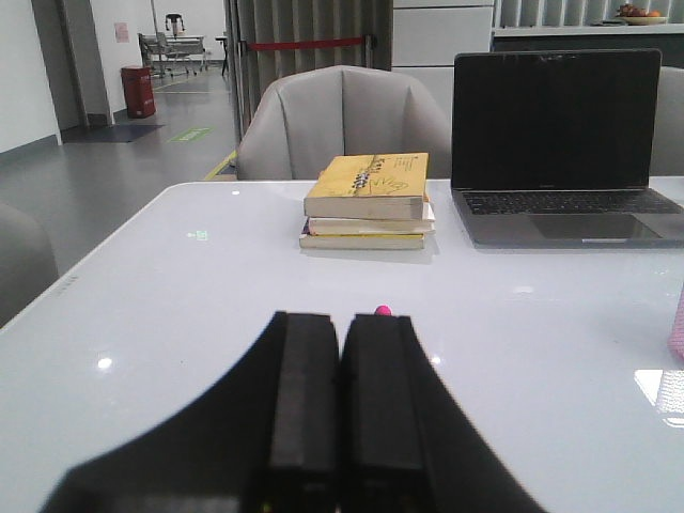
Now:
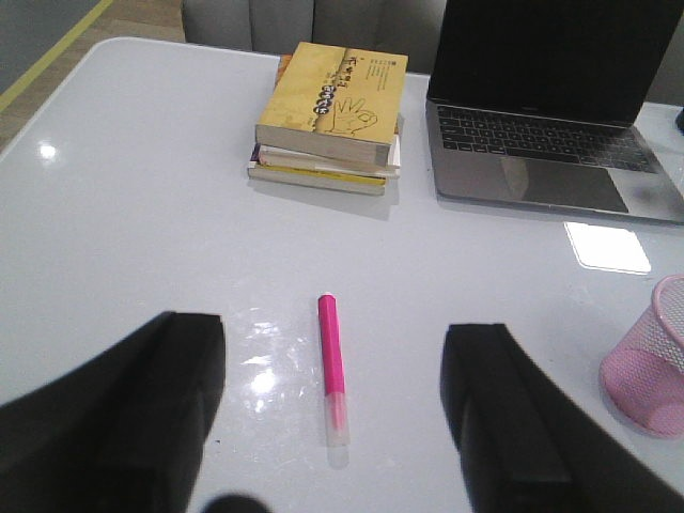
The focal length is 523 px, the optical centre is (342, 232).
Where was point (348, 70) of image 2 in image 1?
[378, 164]
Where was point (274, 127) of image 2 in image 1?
[319, 198]
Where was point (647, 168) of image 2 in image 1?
[670, 211]
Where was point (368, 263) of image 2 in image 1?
[418, 291]
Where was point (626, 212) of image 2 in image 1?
[660, 238]
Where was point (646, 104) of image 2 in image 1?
[656, 177]
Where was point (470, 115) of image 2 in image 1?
[493, 195]
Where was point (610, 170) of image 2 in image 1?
[635, 214]
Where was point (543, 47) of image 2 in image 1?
[544, 131]
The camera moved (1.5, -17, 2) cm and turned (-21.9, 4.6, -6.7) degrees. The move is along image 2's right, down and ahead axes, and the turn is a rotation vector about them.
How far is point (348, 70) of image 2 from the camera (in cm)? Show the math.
Same point in image 1: (378, 164)
Lens distortion: small
With the camera's turn undone = (378, 164) rotated by (21.9, -4.6, 6.7) degrees = (359, -58)
Shift in y = -58 - 70 = -128 px
Pixels from centre = -58 - 232 = -290 px
Depth = (focal length · move down - pixels from centre · move ahead) / shift = (523 · (-17) - (-290) · 2) / (-128) = (-8891 - (-580)) / (-128) = -8311 / (-128) = 64.9 cm
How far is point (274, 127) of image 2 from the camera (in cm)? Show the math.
Same point in image 1: (319, 198)
Lens distortion: small
With the camera's turn undone = (319, 198) rotated by (21.9, -4.6, 6.7) degrees = (289, -25)
Shift in y = -25 - 127 = -152 px
Pixels from centre = -25 - 232 = -257 px
Depth = (focal length · move down - pixels from centre · move ahead) / shift = (523 · (-17) - (-257) · 2) / (-152) = (-8891 - (-514)) / (-152) = -8377 / (-152) = 55.1 cm
